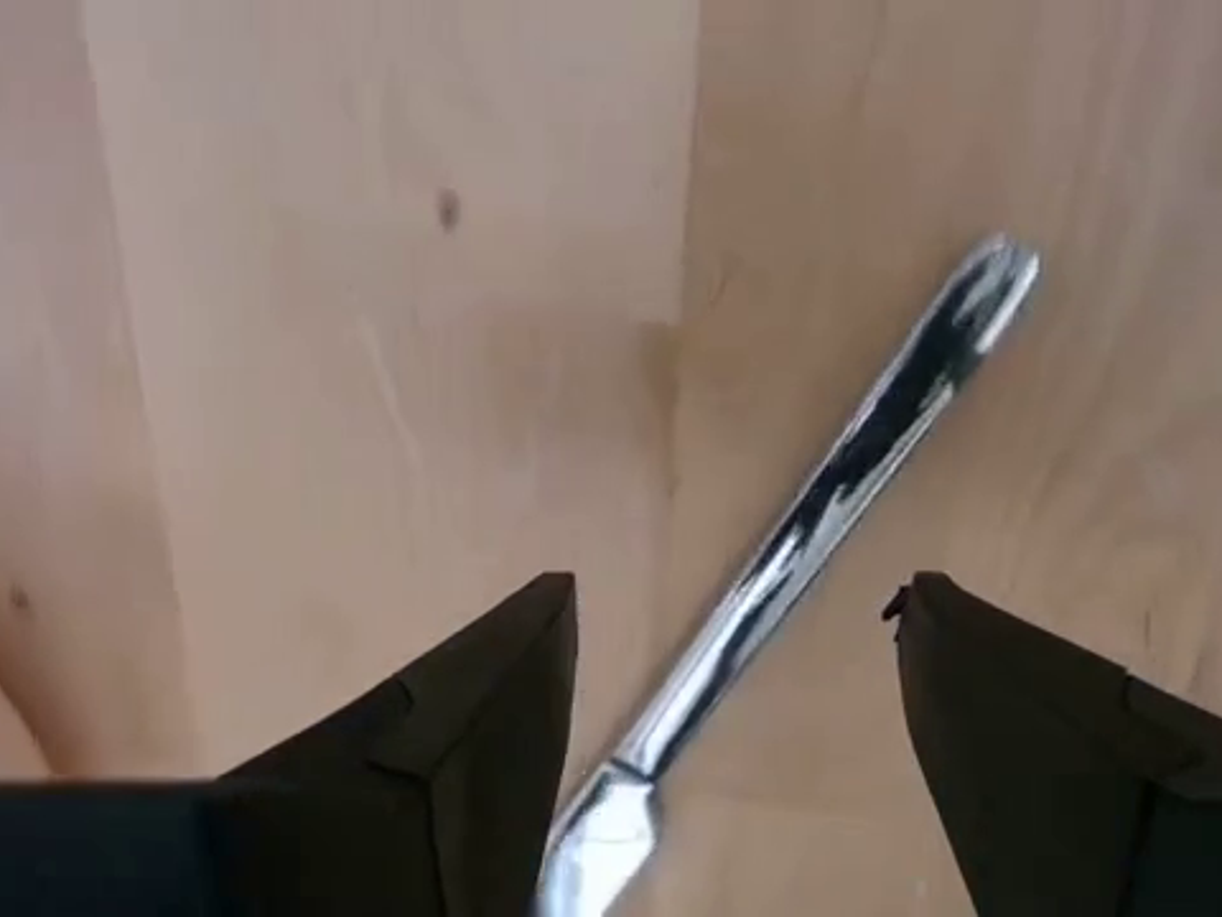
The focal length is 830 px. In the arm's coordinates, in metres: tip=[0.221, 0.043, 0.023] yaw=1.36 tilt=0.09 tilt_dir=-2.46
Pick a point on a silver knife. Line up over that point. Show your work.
Silver knife: pixel (843, 485)
Spot straight below the gripper: (747, 521)
Offset right in the picture: about 0.016 m
Offset up in the picture: about 0.007 m
Picture right, in the arm's axes = (cos(yaw), sin(yaw)) = (cos(1.36), sin(1.36)) = (0.209, 0.978)
Picture up, in the arm's axes = (-sin(yaw), cos(yaw)) = (-0.978, 0.209)
Move = offset right * picture right + offset up * picture up = 0.016 * (0.209, 0.978) + 0.007 * (-0.978, 0.209) = (-0.004, 0.017) m
Goal = tip + move = (0.221, 0.043) + (-0.004, 0.017) = (0.217, 0.060) m
Distance to move = sqrt((-0.004)^2 + 0.017^2) = 0.017 m
Lined up before moving (within 0.02 m)? 0.017 < 0.02, so yes
